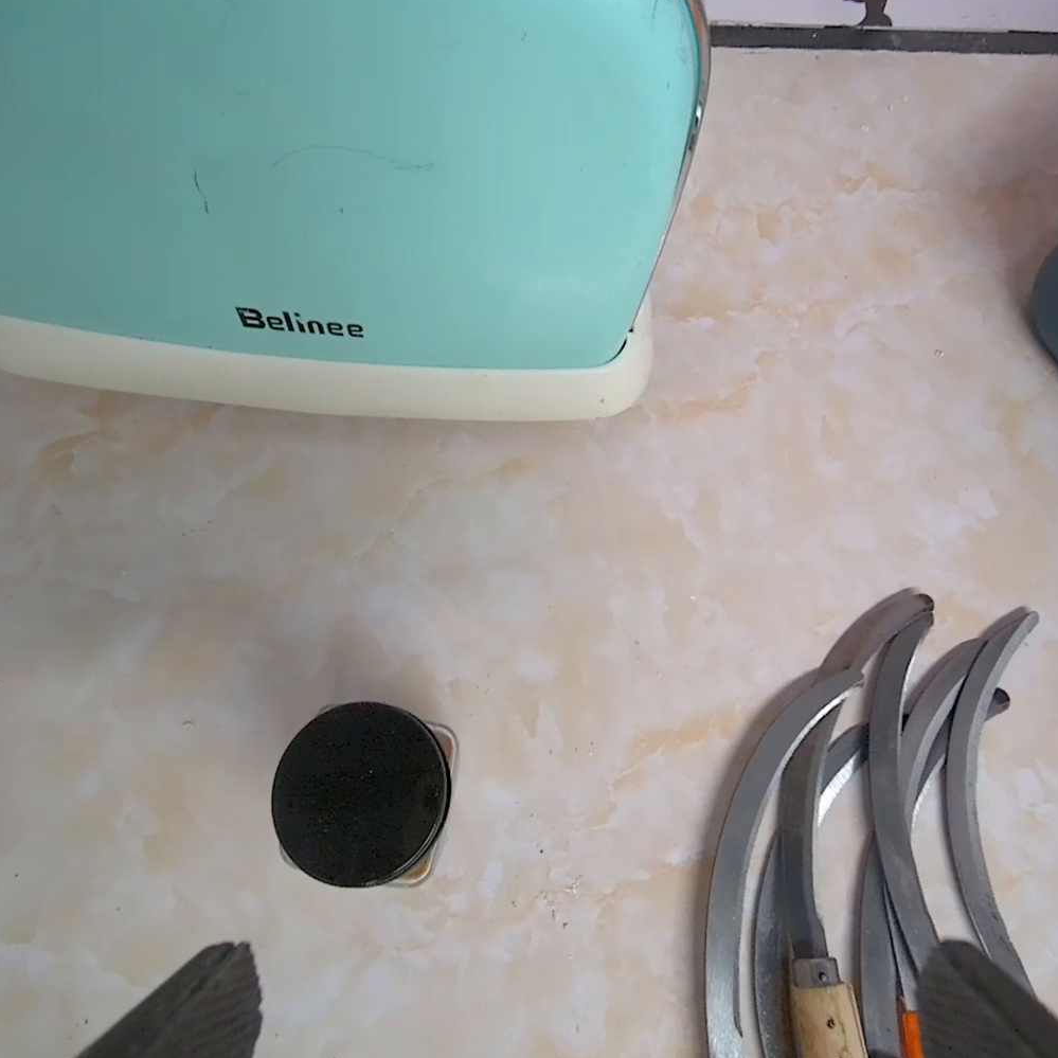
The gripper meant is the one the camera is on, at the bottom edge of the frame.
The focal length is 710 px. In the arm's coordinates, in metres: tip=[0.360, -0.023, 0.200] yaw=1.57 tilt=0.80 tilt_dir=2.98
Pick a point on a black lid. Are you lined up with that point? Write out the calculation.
Black lid: at (363, 777)
Spot straight below the gripper: (502, 889)
Offset right in the image ≈ -0.041 m
Offset up in the image ≈ 0.031 m
Image right, in the arm's axes = (cos(yaw), sin(yaw)) = (cos(1.57), sin(1.57)) = (0.001, 1.000)
Image up, in the arm's axes = (-sin(yaw), cos(yaw)) = (-1.000, 0.001)
Move = offset right * image right + offset up * image up = -0.041 * (0.001, 1.000) + 0.031 * (-1.000, 0.001) = (-0.031, -0.041) m
New position = tip + move = (0.360, -0.023) + (-0.031, -0.041) = (0.329, -0.064) m
Distance to move = sqrt((-0.031)^2 + (-0.041)^2) = 0.051 m
Lined up (within 0.02 m)? 0.051 >= 0.02, so no
